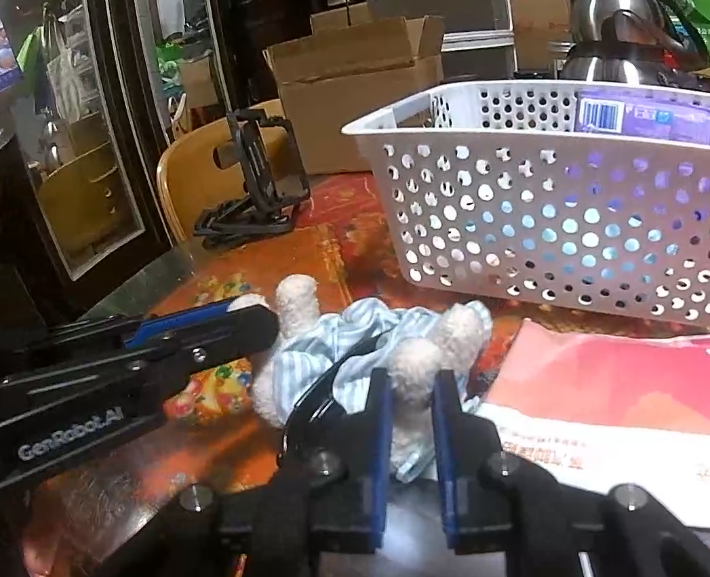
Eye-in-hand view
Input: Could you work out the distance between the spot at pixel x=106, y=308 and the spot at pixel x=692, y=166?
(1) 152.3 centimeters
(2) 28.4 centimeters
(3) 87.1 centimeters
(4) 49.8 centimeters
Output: 4
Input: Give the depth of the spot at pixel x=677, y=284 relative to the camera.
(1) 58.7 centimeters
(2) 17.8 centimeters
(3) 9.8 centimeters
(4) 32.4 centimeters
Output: 2
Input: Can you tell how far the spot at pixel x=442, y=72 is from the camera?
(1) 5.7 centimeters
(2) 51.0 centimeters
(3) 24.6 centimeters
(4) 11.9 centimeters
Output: 2
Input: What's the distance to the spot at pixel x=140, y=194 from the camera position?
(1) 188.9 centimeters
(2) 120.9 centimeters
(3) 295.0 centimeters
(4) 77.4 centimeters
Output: 4
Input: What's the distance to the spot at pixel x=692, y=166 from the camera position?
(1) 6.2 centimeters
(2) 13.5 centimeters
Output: 2
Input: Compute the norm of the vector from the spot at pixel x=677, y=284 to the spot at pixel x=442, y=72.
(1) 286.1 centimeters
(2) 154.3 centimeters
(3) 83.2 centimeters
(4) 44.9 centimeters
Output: 4
